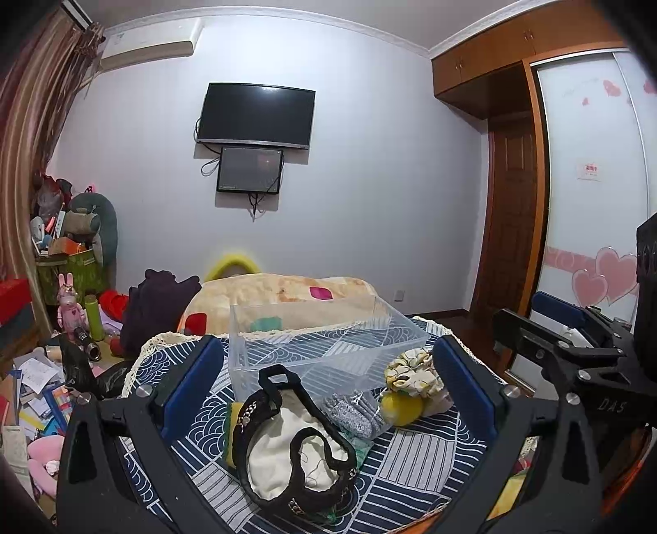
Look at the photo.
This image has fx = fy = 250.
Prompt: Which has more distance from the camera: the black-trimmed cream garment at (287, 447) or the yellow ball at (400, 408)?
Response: yellow ball

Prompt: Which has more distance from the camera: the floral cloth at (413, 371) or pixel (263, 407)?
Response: floral cloth at (413, 371)

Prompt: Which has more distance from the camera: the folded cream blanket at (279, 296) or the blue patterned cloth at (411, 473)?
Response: folded cream blanket

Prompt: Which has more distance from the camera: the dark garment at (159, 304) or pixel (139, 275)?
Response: pixel (139, 275)

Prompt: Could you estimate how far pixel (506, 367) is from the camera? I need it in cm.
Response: 120.1

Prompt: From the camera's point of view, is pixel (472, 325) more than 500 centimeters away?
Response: No.

